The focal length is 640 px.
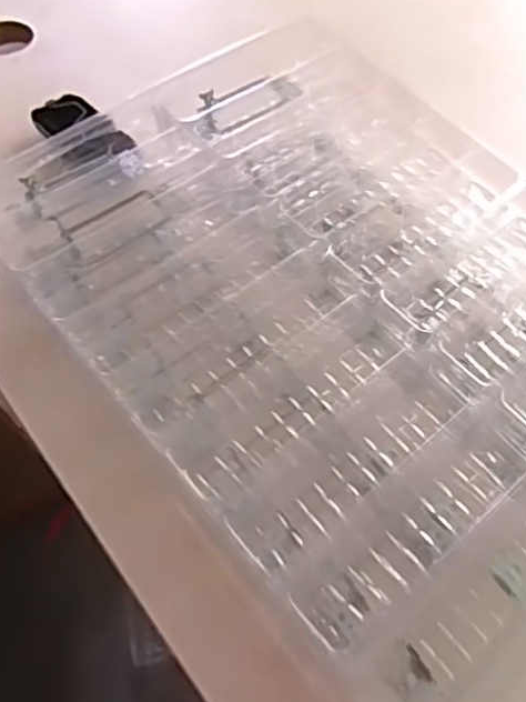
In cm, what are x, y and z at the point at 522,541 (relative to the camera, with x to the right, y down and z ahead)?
(16.3, 12.0, 37.9)

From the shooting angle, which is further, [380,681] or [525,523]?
[525,523]

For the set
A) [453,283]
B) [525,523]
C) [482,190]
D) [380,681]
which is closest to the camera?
[380,681]

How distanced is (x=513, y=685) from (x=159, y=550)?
0.23m

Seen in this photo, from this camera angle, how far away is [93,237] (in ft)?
1.60

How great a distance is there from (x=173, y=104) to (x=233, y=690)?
1.405ft

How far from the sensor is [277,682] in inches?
14.95

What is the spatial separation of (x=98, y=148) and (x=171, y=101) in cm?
6.9

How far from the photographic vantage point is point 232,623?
39.4 centimetres

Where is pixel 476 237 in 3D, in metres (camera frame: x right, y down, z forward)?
(0.165, -0.087, 0.471)

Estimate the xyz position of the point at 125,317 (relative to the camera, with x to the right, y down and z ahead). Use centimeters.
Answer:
(-9.1, -2.3, 46.4)

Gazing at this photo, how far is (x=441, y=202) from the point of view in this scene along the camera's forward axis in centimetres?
48.9

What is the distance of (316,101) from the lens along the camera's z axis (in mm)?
551

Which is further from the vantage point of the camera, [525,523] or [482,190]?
[482,190]

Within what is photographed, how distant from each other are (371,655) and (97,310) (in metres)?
0.28

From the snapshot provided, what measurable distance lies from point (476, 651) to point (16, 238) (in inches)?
16.25

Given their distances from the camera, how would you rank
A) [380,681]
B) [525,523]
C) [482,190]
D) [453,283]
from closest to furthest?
[380,681] → [525,523] → [453,283] → [482,190]

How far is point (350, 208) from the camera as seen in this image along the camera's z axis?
0.49 meters

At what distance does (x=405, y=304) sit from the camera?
0.44 metres

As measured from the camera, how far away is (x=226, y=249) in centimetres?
48.1

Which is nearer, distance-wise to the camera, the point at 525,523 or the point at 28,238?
the point at 525,523

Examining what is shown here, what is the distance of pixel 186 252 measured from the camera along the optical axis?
18.95 inches

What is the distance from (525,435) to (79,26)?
0.67 meters
